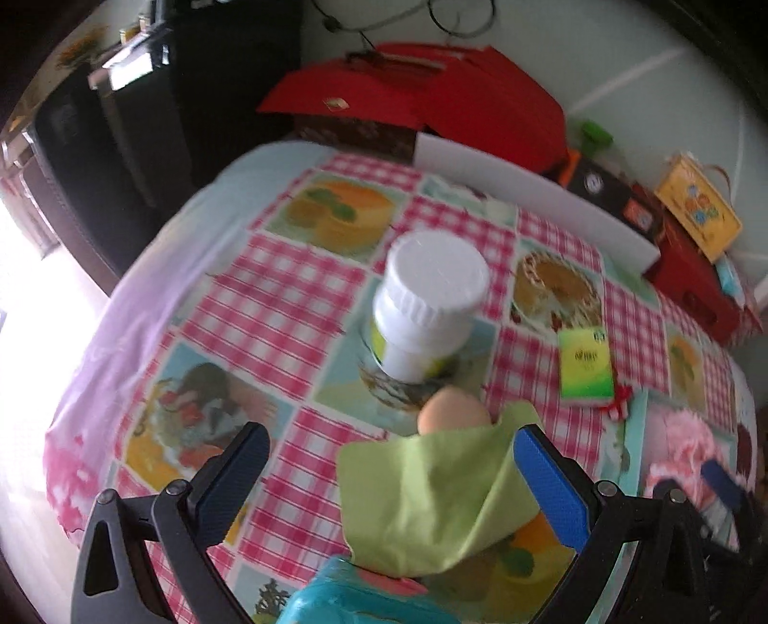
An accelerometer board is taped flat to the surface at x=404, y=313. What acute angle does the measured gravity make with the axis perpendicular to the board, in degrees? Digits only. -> 88
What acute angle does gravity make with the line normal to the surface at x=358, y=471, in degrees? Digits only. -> 3
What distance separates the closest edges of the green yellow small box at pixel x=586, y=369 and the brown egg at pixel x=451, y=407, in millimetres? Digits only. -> 66
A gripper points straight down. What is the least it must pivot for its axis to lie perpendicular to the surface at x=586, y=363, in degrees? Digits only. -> 30
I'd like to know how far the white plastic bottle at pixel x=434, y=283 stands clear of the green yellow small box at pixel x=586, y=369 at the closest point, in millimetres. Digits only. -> 104
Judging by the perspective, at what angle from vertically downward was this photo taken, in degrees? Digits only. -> 30
